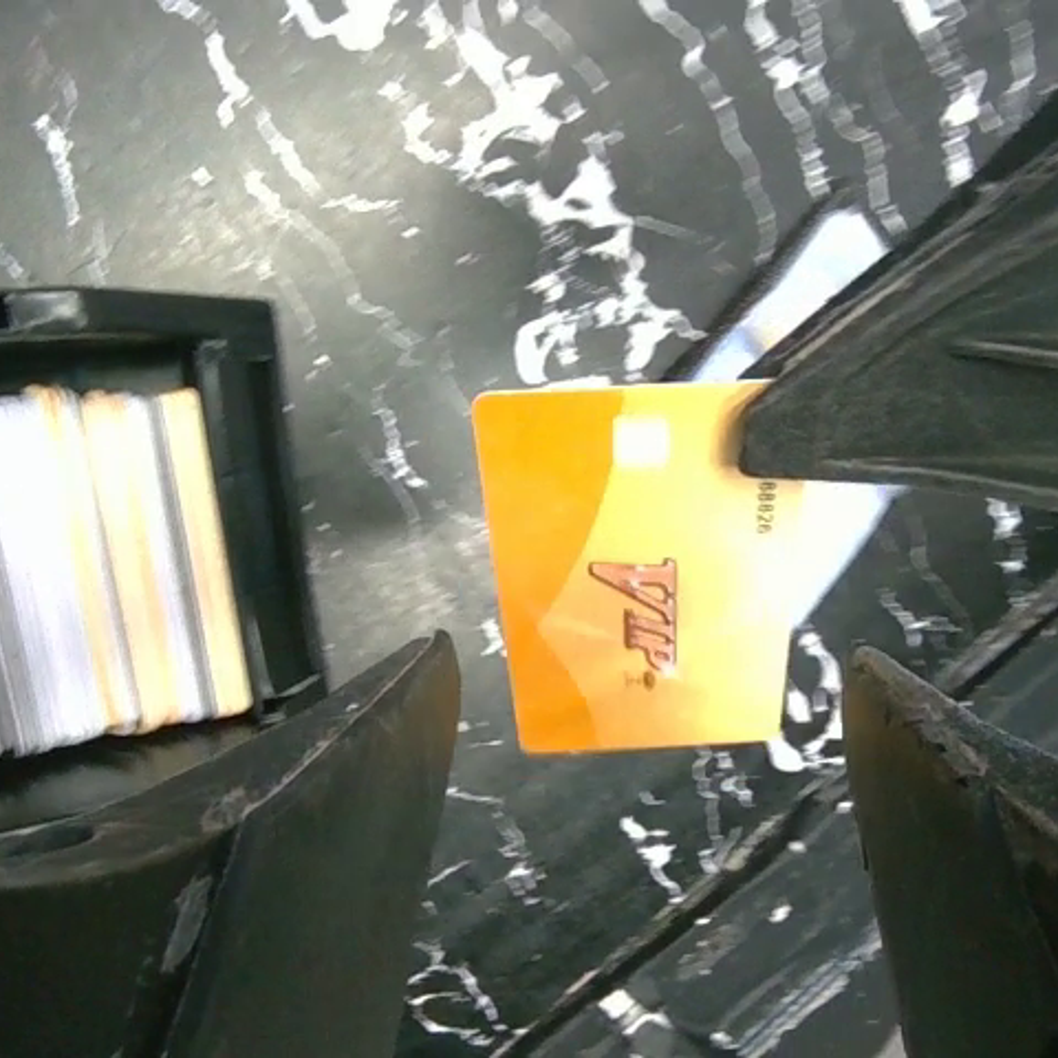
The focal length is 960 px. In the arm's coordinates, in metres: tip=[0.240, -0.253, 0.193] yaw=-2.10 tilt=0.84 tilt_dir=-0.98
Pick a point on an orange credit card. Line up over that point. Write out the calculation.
Orange credit card: pixel (644, 571)
Going straight down, the gripper lands at: (581, 618)
Error right in the picture ~ 0.009 m
Error up in the picture ~ 0.009 m
Picture right, in the arm's axes = (cos(yaw), sin(yaw)) = (cos(-2.10), sin(-2.10)) = (-0.505, -0.863)
Picture up, in the arm's axes = (-sin(yaw), cos(yaw)) = (0.863, -0.505)
Move = error right * picture right + error up * picture up = 0.009 * (-0.505, -0.863) + 0.009 * (0.863, -0.505) = (0.003, -0.012) m
Goal = tip + move = (0.240, -0.253) + (0.003, -0.012) = (0.243, -0.265) m
Length of the move = sqrt(0.003**2 + (-0.012)**2) = 0.012 m
Lined up to begin with (within 0.02 m)? 0.012 < 0.02, so yes
